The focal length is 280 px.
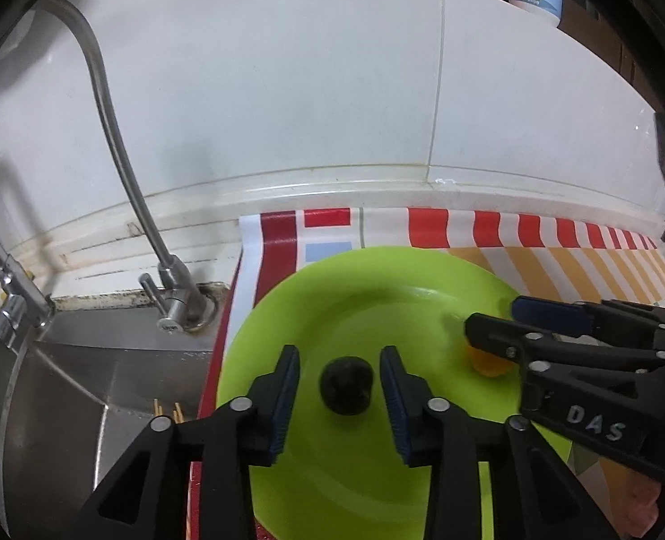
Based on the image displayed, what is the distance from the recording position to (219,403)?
0.129 metres

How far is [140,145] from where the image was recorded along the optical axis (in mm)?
193

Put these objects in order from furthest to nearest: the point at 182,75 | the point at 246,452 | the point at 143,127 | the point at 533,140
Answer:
the point at 533,140
the point at 143,127
the point at 182,75
the point at 246,452

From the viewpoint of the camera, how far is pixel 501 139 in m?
0.215

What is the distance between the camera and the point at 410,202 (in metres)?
0.247

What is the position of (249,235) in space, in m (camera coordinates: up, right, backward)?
(0.032, -0.077, -0.246)

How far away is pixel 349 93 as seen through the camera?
0.189 metres

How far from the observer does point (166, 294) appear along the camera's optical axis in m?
0.181

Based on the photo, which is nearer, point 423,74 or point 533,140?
point 423,74

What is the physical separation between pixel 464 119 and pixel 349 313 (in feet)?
0.657

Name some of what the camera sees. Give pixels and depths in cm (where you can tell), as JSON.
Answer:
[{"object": "lime-green plate", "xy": [388, 508], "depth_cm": 9.6}, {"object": "white tiled wall", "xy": [343, 91], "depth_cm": 18.8}, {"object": "steel sink", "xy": [87, 382]}, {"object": "small dark round fruit", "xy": [346, 387], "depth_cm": 12.8}, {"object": "orange", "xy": [488, 367], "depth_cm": 13.5}]

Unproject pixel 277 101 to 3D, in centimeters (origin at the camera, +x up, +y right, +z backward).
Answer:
(13.6, -4.5, -18.9)

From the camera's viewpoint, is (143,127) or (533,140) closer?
(143,127)

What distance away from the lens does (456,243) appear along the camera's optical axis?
24.9 centimetres

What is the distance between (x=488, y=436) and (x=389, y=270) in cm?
14.9

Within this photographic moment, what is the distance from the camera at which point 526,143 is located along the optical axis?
214 mm

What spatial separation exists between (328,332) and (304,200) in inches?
4.85

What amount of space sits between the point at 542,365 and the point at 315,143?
223 millimetres
